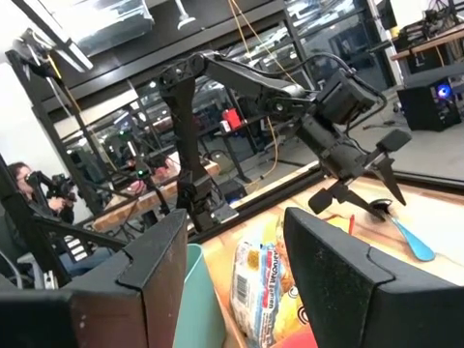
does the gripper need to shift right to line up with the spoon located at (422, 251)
yep
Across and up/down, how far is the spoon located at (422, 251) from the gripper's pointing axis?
right 26.0cm, down 18.0cm
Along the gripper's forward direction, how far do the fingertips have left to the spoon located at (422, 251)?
24.6cm
